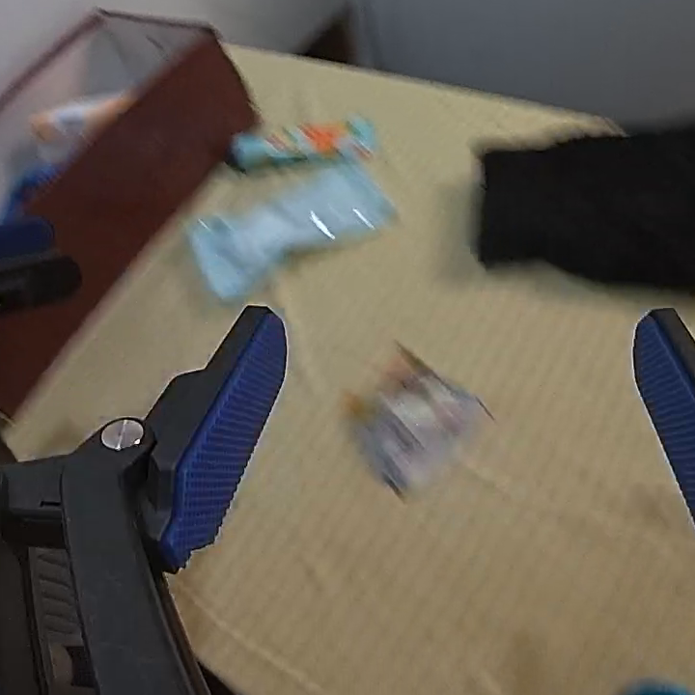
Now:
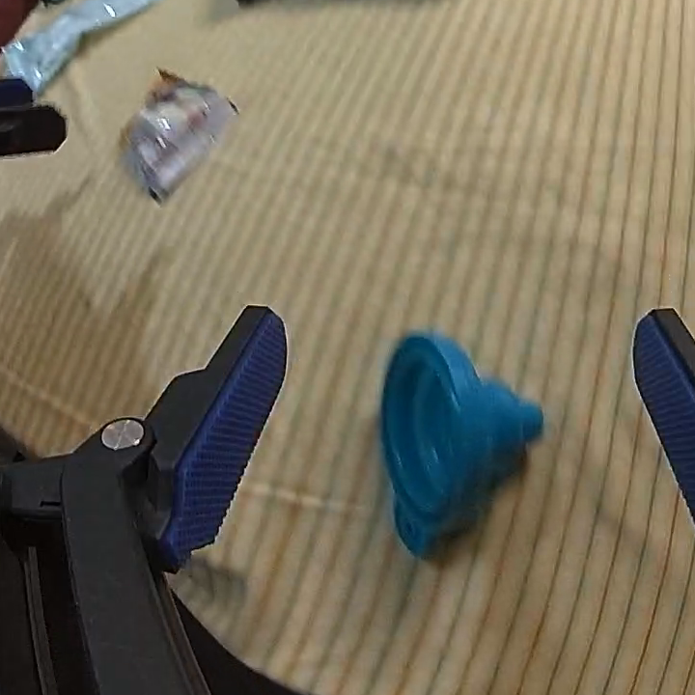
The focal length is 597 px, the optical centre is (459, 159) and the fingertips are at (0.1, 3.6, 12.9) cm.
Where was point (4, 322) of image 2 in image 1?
[217, 575]
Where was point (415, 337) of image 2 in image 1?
[656, 682]
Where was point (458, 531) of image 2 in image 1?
out of view
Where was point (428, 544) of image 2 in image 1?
out of view
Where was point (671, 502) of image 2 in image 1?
out of view
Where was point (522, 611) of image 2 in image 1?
out of view
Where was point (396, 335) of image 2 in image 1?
[635, 670]
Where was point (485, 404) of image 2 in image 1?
out of view
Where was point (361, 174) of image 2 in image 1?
[622, 518]
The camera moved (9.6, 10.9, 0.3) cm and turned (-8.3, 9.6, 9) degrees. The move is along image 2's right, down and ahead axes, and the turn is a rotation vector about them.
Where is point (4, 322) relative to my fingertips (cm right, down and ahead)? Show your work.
Same point in image 1: (217, 575)
Lens distortion: too large to triangulate
Depth ≈ 22.7 cm
Right of the camera ≈ -22.9 cm
Down from the camera ≈ 8.2 cm
From the fingertips = (right, down, depth) − fingertips = (-22.9, 8.2, 22.7) − (0.1, 3.6, 12.9) = (-23.0, 4.6, 9.8) cm
Between the fingers? no
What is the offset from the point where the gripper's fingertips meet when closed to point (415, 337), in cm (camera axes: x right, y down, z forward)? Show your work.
Same point in image 1: (656, 682)
Lens distortion: too large to triangulate
Depth ≈ 17.9 cm
Right of the camera ≈ -1.4 cm
Down from the camera ≈ 5.5 cm
From the fingertips = (right, down, depth) − fingertips = (-1.4, 5.5, 17.9) − (0.1, 3.6, 12.9) = (-1.5, 1.9, 5.0) cm
Between the fingers? no
